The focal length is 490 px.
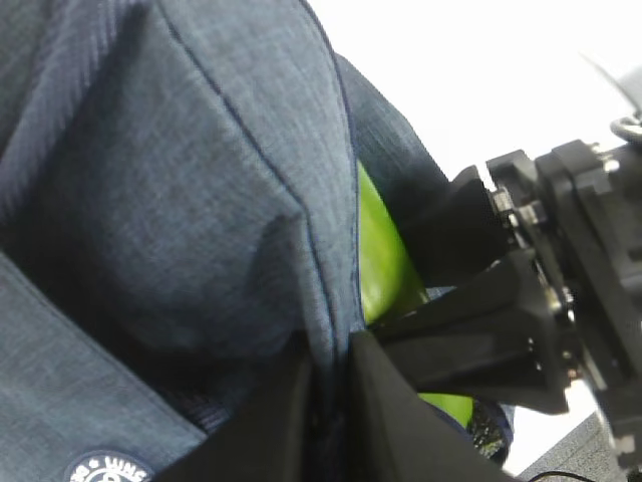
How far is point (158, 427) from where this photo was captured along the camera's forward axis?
119mm

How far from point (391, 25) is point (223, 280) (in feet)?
1.066

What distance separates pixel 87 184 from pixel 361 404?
74mm

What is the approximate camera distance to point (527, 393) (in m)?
0.160

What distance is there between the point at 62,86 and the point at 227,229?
4.2 centimetres

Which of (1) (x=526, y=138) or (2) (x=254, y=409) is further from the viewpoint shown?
(1) (x=526, y=138)

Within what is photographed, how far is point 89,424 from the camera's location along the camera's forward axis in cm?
12.1

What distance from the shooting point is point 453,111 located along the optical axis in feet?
1.289

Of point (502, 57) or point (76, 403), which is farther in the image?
point (502, 57)

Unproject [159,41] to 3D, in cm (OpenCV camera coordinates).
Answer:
(-2.9, -3.3, 9.0)

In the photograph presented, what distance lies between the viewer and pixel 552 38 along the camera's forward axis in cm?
44.8

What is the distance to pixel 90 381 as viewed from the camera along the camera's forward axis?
0.112 m

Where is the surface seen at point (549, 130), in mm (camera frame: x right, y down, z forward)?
(197, -81, 430)

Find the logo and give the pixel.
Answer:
(107, 469)

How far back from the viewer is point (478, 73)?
0.409 m

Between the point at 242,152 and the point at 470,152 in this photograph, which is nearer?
the point at 242,152

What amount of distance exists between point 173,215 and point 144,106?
2.2cm

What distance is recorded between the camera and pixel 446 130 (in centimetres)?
38.7
